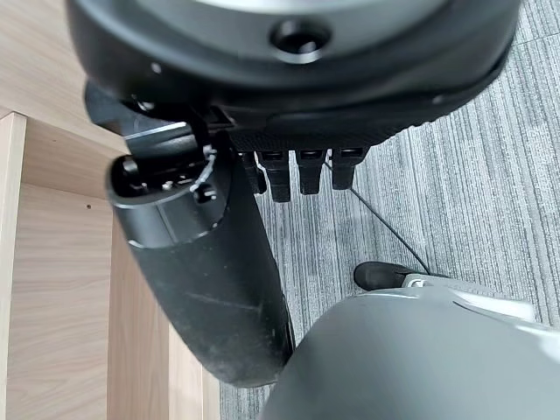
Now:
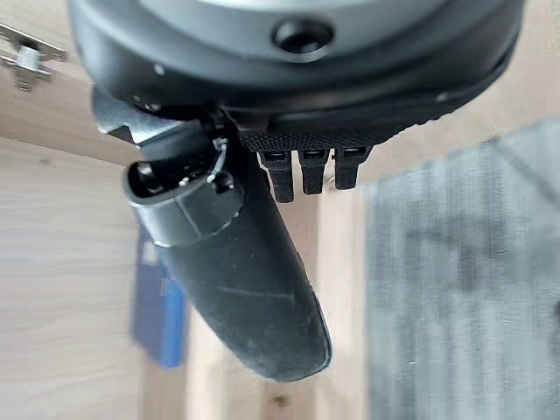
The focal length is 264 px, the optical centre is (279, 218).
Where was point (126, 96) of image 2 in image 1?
on the gripper
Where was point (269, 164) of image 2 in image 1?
on the gripper
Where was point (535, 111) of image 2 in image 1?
hidden
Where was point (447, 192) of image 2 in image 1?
hidden
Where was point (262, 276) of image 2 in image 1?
on the gripper
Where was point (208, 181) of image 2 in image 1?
moved
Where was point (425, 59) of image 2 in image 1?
on the gripper
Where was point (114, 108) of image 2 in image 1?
on the gripper
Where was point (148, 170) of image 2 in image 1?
on the gripper
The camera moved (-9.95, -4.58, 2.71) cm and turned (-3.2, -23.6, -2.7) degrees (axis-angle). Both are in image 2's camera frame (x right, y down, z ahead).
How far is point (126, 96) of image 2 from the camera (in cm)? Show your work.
Match in image 1: it moves with the camera, so can't triangulate
Depth by eye ≈ 5.6 cm
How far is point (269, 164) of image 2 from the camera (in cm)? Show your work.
Match in image 1: it moves with the camera, so can't triangulate
Depth by eye ≈ 11.1 cm
